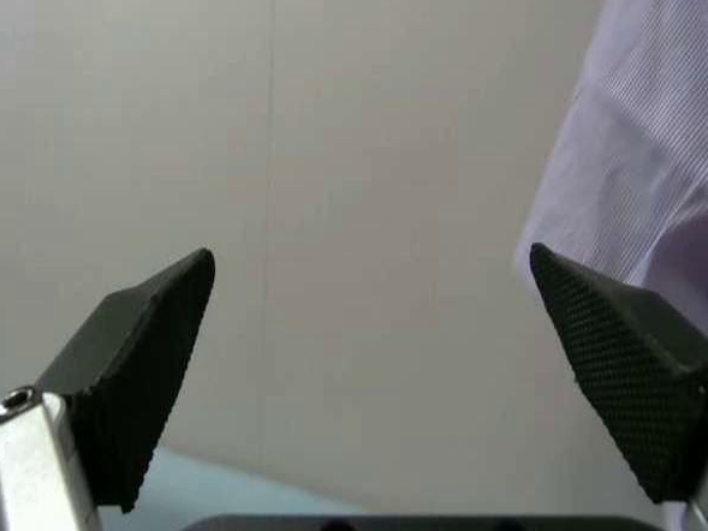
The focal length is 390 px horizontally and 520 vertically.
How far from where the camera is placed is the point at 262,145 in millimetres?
701

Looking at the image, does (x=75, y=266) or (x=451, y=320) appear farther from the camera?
(x=75, y=266)

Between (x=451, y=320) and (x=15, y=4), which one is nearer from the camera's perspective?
(x=451, y=320)

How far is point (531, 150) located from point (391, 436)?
36.8cm

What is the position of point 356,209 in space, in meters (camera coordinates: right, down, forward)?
(0.003, -0.068, 0.631)

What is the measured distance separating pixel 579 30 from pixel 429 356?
0.39 m

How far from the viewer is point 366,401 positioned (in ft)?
2.01

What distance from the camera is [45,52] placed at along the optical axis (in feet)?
2.57

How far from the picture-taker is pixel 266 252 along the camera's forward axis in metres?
0.69

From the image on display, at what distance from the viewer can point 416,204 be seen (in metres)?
0.59

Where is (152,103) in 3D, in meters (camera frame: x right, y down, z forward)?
(-0.395, -0.237, 0.742)

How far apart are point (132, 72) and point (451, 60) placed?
1.975 feet

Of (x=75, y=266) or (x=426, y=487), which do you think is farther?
(x=75, y=266)

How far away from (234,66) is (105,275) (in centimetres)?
44.1

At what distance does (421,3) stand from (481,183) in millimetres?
231

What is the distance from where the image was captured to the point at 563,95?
52.7 centimetres

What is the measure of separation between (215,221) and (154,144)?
18.3 centimetres

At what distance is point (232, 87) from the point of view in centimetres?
71.8

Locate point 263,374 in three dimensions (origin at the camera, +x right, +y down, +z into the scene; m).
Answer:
(-0.159, 0.143, 0.681)

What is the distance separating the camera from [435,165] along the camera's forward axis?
587 mm

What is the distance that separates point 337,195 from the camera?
0.65m
